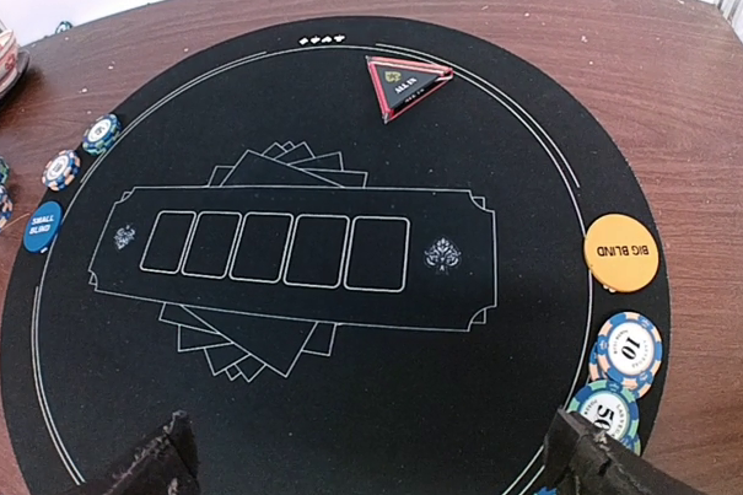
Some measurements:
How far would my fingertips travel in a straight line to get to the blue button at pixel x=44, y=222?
13.4 in, roughly.

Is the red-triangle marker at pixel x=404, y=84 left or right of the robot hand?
I'm going with right.

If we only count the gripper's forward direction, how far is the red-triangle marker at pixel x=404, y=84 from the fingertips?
Roughly 9.6 in ahead of the tips.

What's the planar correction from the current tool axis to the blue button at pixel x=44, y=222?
The sideways and vertical offset from the gripper's axis to the blue button at pixel x=44, y=222 is 11.0 in to the left and 1.0 in down.

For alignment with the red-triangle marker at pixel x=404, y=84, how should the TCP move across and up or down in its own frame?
It's 0.9 in to the right and 2.5 in up.

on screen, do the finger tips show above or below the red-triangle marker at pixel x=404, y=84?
The finger tips appear below the red-triangle marker at pixel x=404, y=84 in the camera image.

